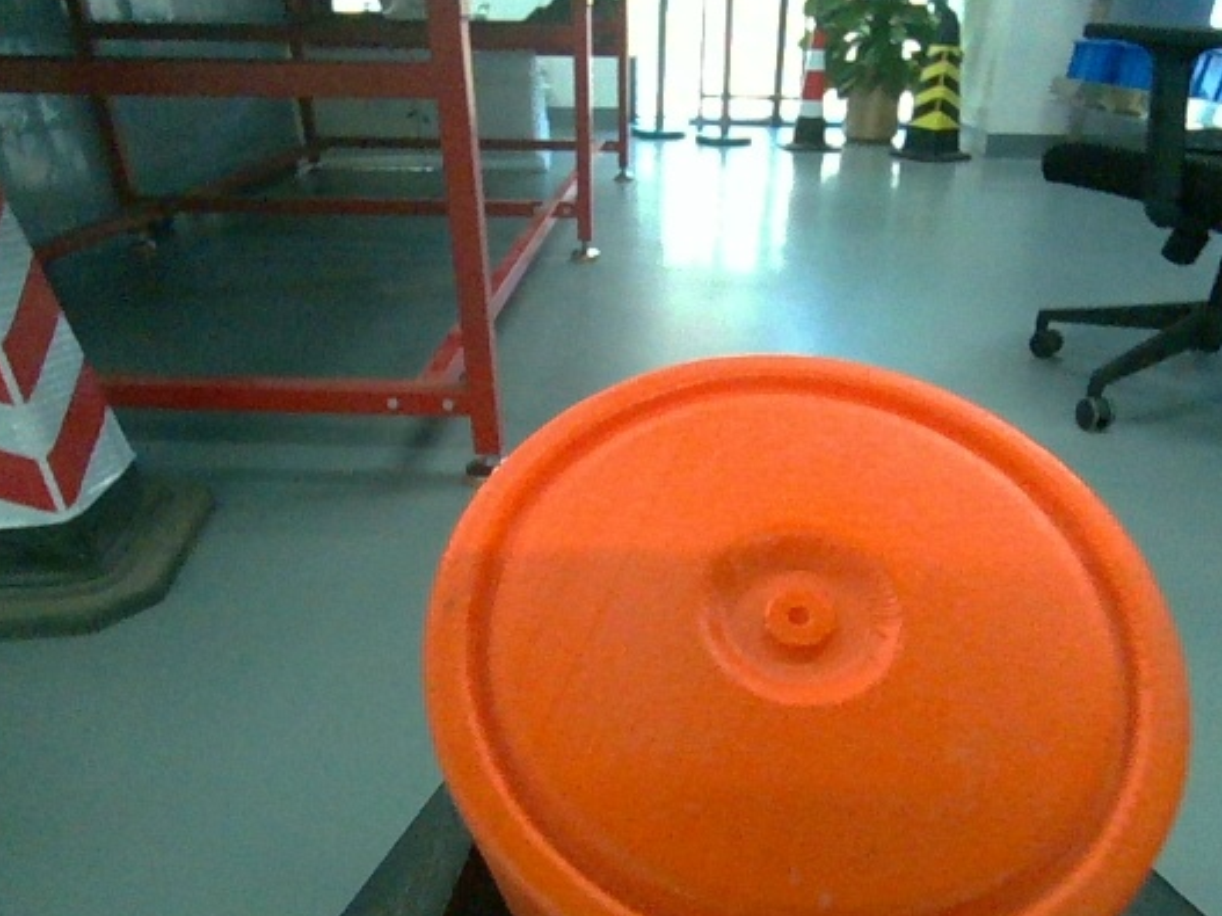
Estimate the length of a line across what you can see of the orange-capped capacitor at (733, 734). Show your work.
Physical span: about 4.9 cm
Opposite edges: (488, 866), (1121, 526)
Span in the image = sqrt((1121 - 488)^2 + (866 - 526)^2) = 719 px
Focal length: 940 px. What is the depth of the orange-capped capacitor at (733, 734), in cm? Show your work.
Depth = focal length * physical span / span in the image = 940 * 4.9 / 719 = 6.4 cm
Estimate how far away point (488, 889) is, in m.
0.075
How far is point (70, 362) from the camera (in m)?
1.161
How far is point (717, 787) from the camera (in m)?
0.060
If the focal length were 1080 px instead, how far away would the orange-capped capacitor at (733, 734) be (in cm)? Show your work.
Depth = focal length * physical span / span in the image = 1080 * 4.9 / 719 = 7.4 cm
